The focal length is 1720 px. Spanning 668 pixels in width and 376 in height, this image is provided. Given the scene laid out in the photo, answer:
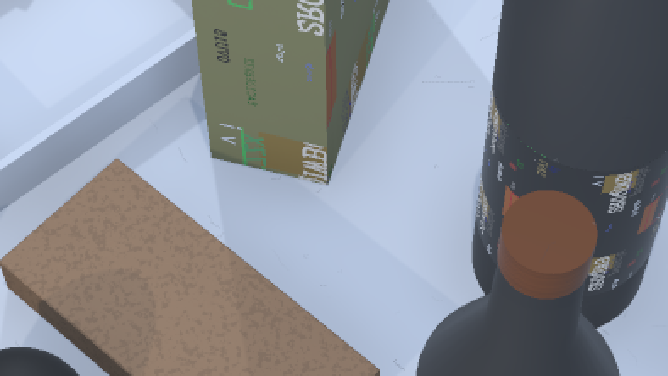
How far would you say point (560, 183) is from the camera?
0.731 metres

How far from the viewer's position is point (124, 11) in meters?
0.949

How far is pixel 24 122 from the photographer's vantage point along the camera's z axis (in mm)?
912

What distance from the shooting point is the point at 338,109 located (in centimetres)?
86.8

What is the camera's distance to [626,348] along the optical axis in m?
0.846

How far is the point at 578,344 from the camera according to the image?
0.590 m

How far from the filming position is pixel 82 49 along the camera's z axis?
0.936 meters
